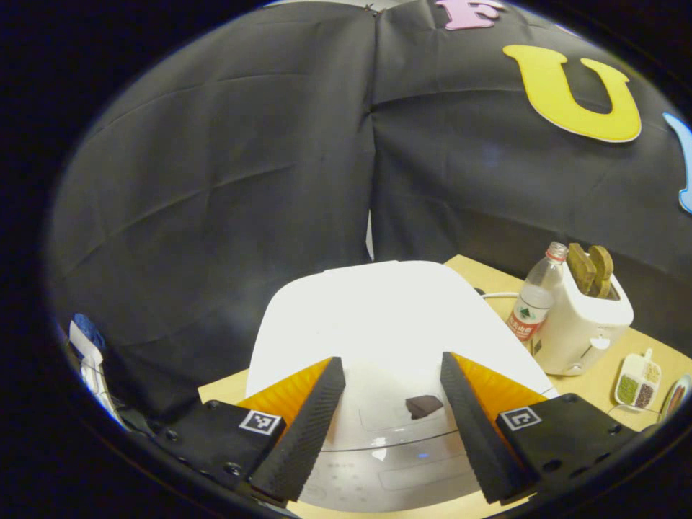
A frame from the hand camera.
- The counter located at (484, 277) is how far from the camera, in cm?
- roughly 54.3 cm
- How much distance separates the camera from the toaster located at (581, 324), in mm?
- roughly 198 mm
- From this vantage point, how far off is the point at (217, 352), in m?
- roughly 0.567 m
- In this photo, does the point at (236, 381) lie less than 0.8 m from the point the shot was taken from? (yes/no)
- yes
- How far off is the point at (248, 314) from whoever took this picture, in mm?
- roughly 582 mm
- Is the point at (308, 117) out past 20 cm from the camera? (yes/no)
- yes
